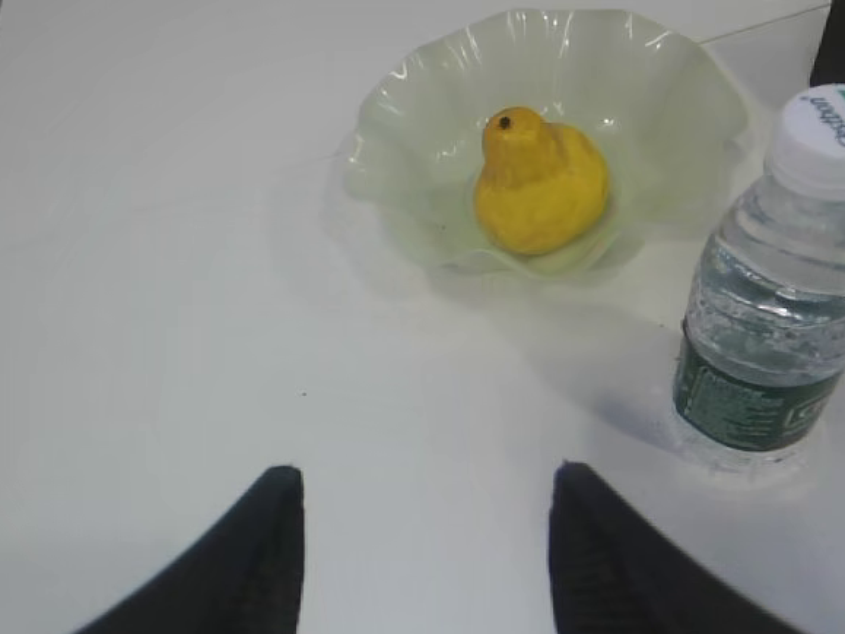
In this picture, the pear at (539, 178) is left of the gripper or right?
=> Looks like right.
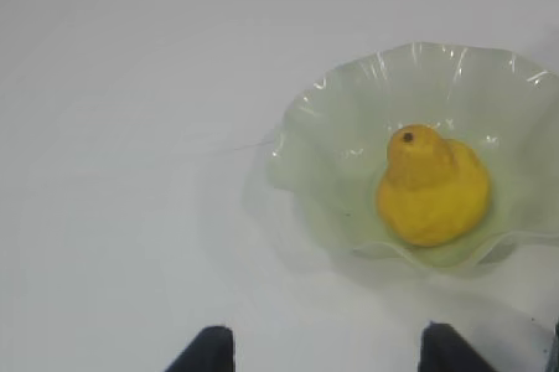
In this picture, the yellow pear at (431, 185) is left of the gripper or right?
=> Looks like right.
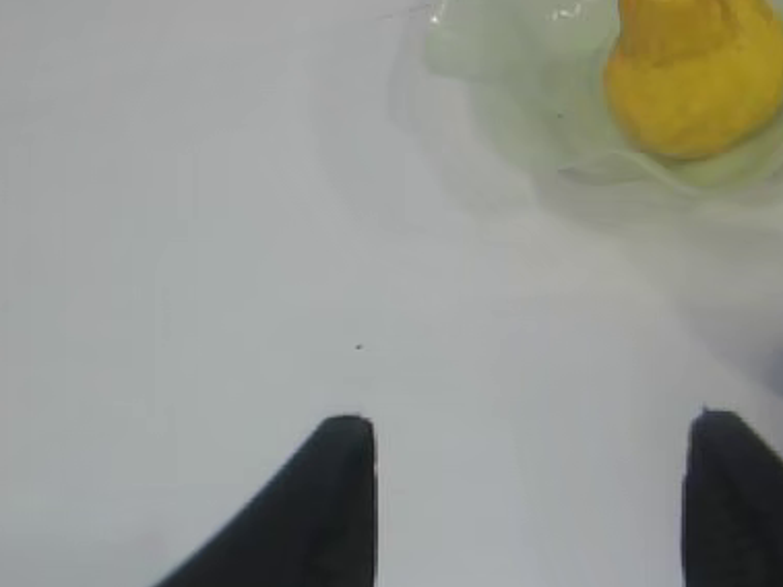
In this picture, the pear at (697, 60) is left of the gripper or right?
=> Looks like right.
